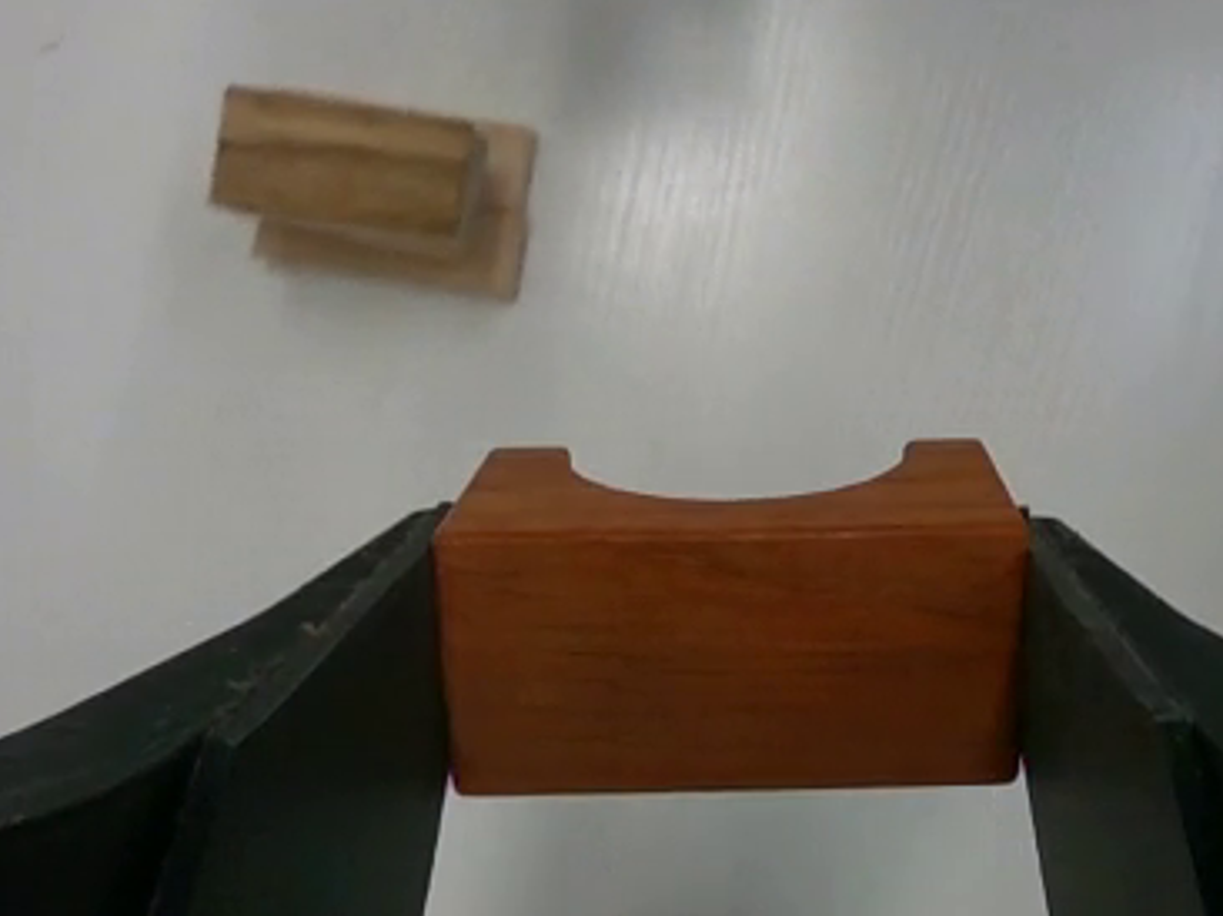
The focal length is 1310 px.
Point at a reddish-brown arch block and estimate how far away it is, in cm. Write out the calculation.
Location: (636, 643)
Edge pixels: (444, 625), (1022, 611)
Size in pixels = sqrt((1022 - 444)^2 + (625 - 611)^2) = 578 px
True size ≈ 5.8 cm
Depth = focal length * true size / size in pixels = 1310 * 5.8 / 578 = 13.1 cm
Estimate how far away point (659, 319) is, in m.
0.393
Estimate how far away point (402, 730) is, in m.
0.121
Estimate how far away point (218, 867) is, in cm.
8.3
